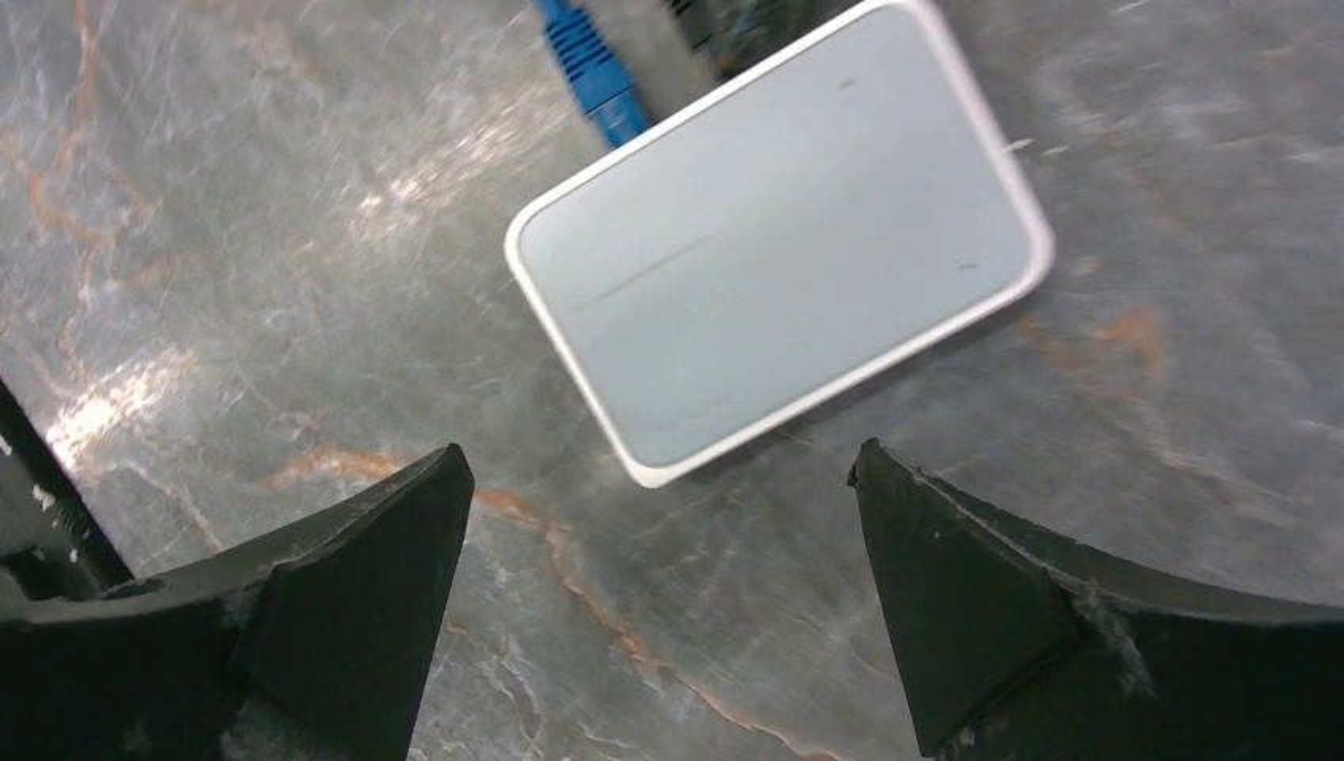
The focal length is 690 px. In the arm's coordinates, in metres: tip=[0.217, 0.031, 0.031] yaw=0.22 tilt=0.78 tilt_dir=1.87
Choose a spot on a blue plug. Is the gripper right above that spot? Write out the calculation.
Blue plug: pixel (595, 72)
Spot straight below the gripper: (663, 454)
Offset right in the image ≈ -0.016 m
Offset up in the image ≈ 0.087 m
Image right, in the arm's axes = (cos(yaw), sin(yaw)) = (cos(0.22), sin(0.22)) = (0.976, 0.218)
Image up, in the arm's axes = (-sin(yaw), cos(yaw)) = (-0.218, 0.976)
Move = offset right · image right + offset up · image up = -0.016 · (0.976, 0.218) + 0.087 · (-0.218, 0.976) = (-0.035, 0.081) m
Target = tip + move = (0.217, 0.031) + (-0.035, 0.081) = (0.182, 0.112) m
Distance to move = √((-0.035)² + 0.081²) = 0.088 m
Lined up (within 0.02 m)? 0.088 ≥ 0.02, so no
